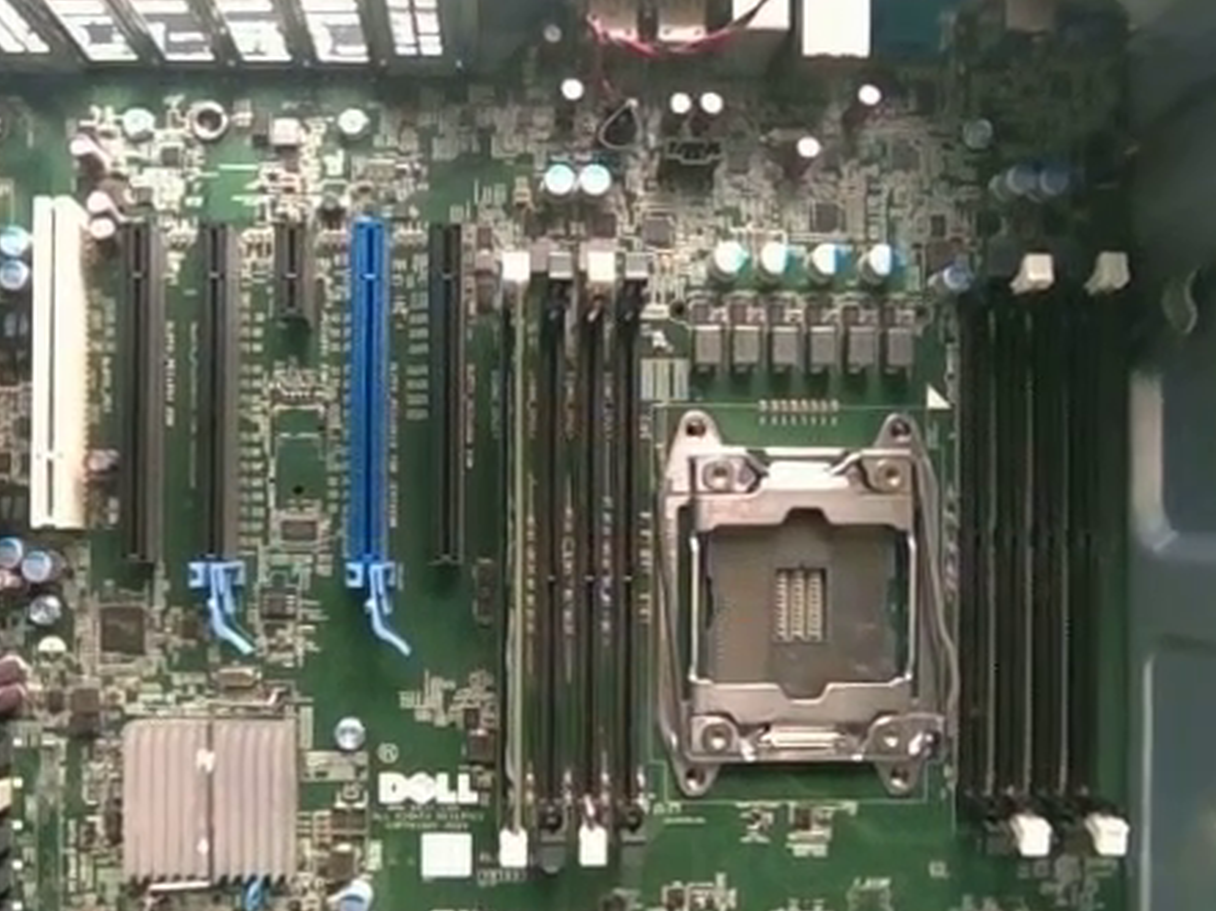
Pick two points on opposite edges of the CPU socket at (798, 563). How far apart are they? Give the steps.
True span ≈ 8.4 cm
Edge pixels: (798, 448), (798, 764)
Apparent span = 764 - 448 = 316 px
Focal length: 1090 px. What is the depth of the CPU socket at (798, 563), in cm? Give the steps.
Distance = focal length * true span / apparent span = 1090 * 8.4 / 316 = 29.0 cm
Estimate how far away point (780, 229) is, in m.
0.29
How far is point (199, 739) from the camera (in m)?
0.28
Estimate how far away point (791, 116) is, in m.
0.29
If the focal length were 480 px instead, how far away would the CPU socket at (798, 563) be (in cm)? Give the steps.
Distance = focal length * true span / apparent span = 480 * 8.4 / 316 = 12.8 cm
